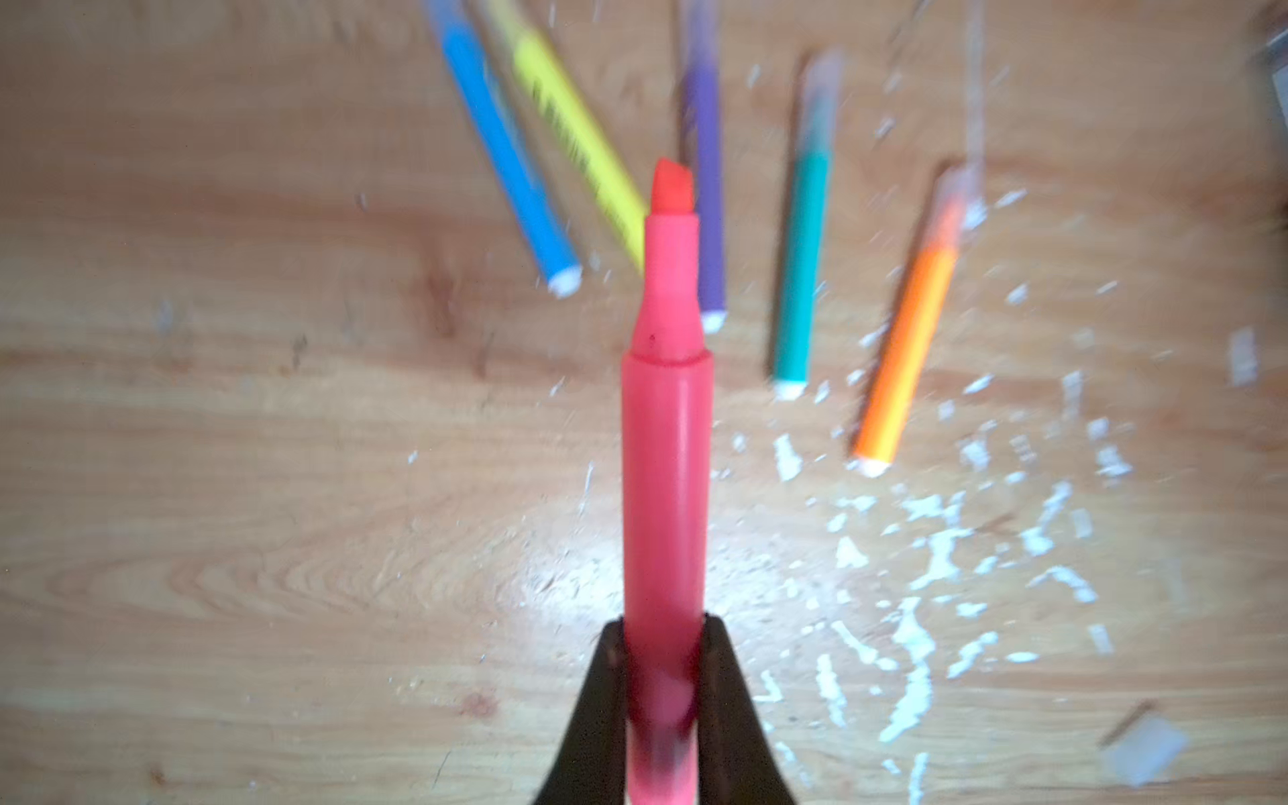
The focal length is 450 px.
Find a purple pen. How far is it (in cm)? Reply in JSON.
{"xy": [704, 138], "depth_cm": 18.5}
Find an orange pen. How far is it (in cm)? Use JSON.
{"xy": [892, 392], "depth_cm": 20.5}
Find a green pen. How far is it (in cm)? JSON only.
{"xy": [820, 88], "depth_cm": 19.4}
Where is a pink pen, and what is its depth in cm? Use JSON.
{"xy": [668, 378], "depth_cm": 6.6}
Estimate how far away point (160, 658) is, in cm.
18.6
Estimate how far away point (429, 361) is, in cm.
19.0
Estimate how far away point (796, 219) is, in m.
0.195
